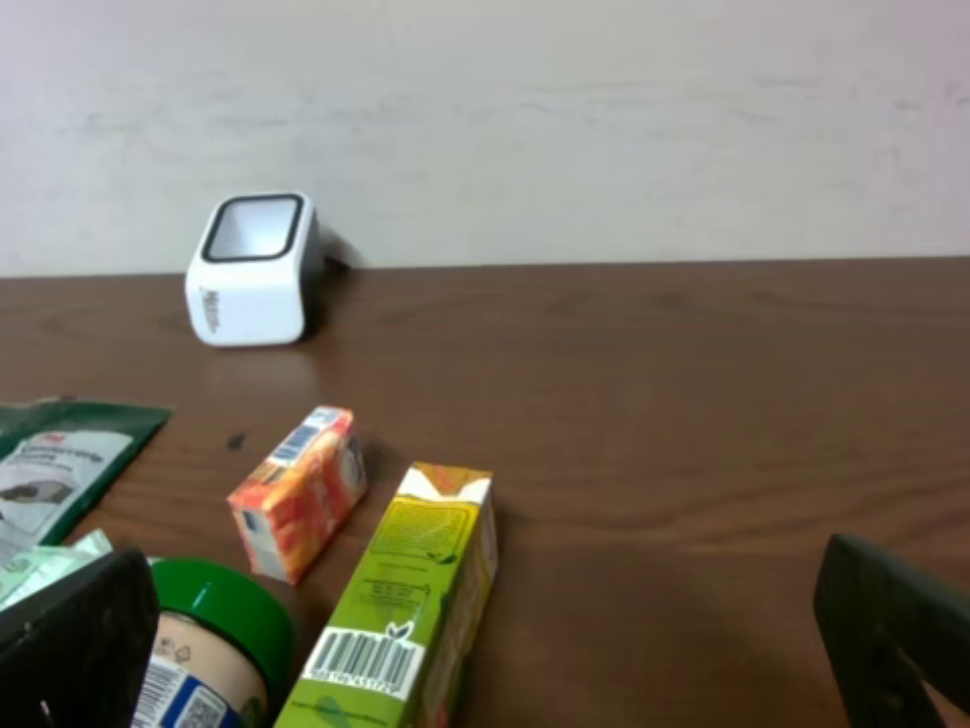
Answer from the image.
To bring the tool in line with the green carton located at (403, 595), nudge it left.
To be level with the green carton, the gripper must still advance 4 in.
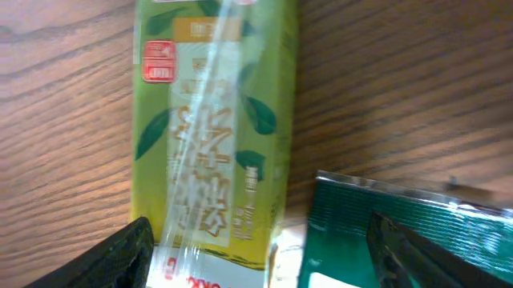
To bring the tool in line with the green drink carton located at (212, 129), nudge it left.
